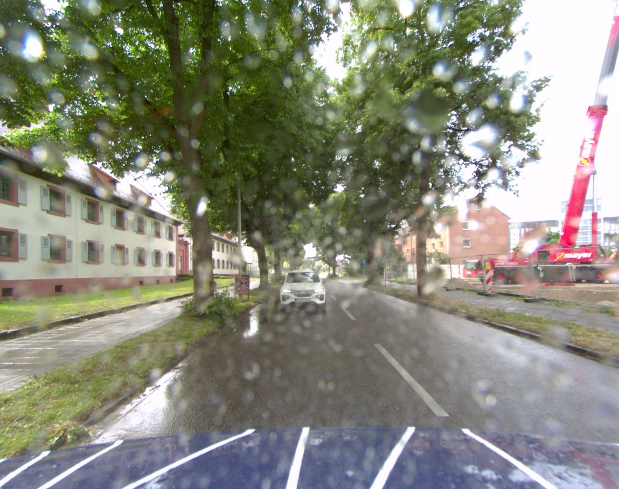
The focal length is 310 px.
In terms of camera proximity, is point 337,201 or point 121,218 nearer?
point 121,218

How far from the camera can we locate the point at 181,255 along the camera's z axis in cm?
3882

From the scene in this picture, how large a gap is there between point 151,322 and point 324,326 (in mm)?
5084

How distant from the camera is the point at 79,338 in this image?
6918 millimetres

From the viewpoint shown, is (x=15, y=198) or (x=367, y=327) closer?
(x=367, y=327)

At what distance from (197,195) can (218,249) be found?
1833 inches

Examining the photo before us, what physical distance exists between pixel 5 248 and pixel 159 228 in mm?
14834

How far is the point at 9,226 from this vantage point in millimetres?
15959

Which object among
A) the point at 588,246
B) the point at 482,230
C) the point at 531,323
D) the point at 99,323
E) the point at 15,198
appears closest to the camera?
the point at 531,323

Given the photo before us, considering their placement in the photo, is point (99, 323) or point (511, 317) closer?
point (99, 323)

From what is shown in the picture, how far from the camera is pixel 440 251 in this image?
5208cm

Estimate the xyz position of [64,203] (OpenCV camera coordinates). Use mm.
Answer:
(-15407, -2489, 19738)

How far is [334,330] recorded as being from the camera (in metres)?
8.05

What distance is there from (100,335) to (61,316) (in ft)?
8.74

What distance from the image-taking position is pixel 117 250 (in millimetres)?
24836

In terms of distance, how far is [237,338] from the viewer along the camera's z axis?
7318mm

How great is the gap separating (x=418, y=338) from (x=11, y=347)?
880cm

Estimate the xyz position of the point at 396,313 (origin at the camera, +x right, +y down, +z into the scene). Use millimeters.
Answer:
(3080, 2495, 10958)

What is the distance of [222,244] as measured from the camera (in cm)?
5545

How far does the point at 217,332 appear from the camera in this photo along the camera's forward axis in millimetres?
7664

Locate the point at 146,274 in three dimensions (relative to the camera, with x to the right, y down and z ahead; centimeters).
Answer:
(-1541, 288, 2911)

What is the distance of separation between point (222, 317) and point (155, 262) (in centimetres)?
2612

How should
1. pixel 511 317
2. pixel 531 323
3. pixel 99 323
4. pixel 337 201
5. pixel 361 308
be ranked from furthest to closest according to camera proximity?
pixel 337 201, pixel 361 308, pixel 511 317, pixel 99 323, pixel 531 323
